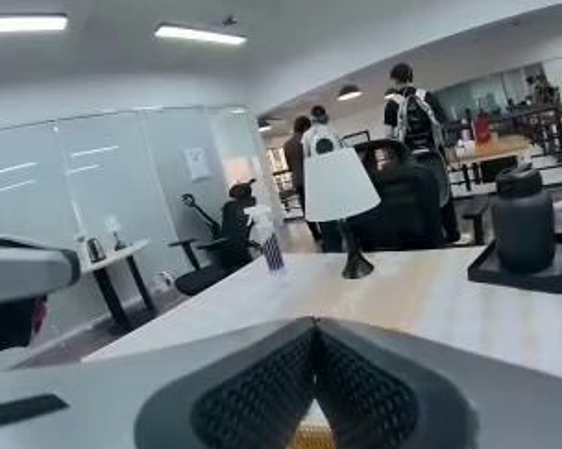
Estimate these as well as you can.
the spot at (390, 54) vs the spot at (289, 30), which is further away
The spot at (289, 30).

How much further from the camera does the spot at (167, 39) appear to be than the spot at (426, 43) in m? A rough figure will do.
1.0 metres.

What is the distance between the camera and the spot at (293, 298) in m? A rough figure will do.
0.8 metres.

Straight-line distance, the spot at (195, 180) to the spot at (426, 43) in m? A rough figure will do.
3.7 metres.

